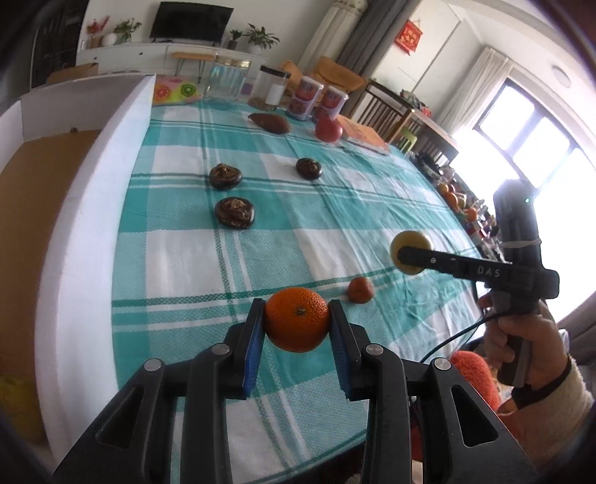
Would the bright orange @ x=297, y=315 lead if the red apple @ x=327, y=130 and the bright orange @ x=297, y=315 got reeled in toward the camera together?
yes

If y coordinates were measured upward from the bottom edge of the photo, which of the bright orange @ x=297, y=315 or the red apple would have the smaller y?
the bright orange

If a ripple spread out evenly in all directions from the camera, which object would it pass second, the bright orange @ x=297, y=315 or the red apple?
the red apple

